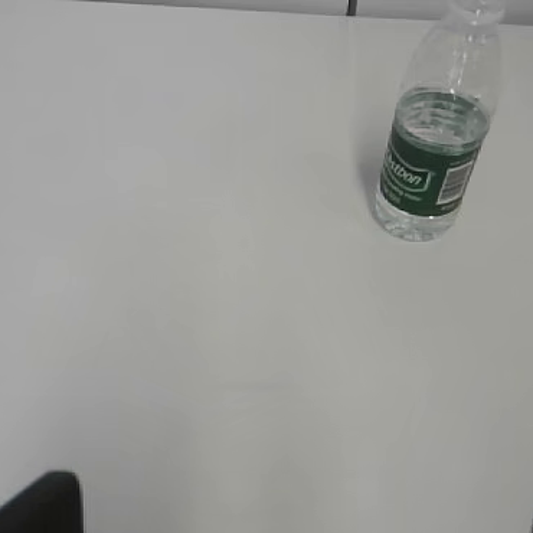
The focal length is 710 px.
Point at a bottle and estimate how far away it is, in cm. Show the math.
Location: (451, 87)
Opposite edges: (398, 104), (487, 129)
Size in the image = √((487 - 398)² + (129 - 104)²) = 92 px
Physical size ≈ 5.4 cm
Distance from the camera = focal length · physical size / size in the image = 710 · 5.4 / 92 = 41.7 cm
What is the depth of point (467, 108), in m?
0.409
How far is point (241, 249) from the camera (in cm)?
46.1
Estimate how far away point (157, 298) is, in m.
0.429
